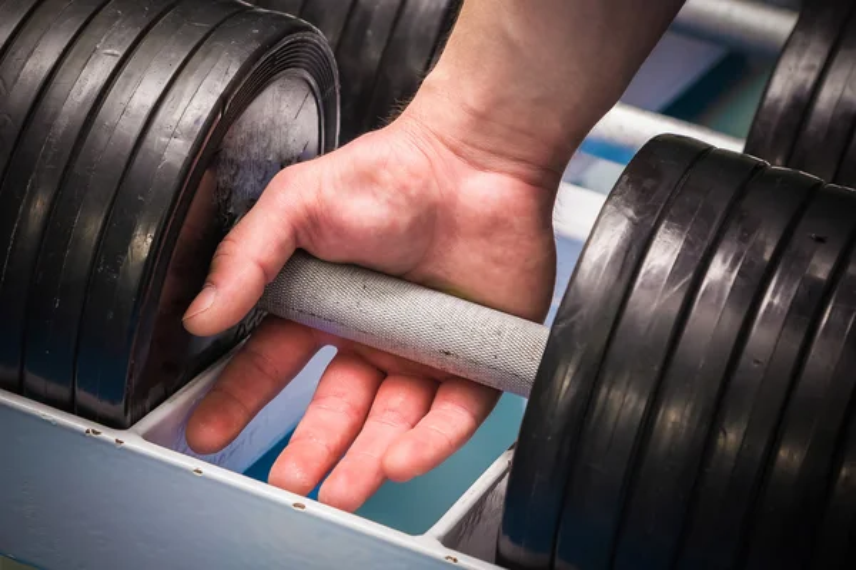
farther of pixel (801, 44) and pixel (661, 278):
Pixel (801, 44)
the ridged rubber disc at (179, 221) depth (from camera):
0.77 metres
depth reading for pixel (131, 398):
0.78 metres
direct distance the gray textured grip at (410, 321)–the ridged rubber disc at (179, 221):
0.11 metres
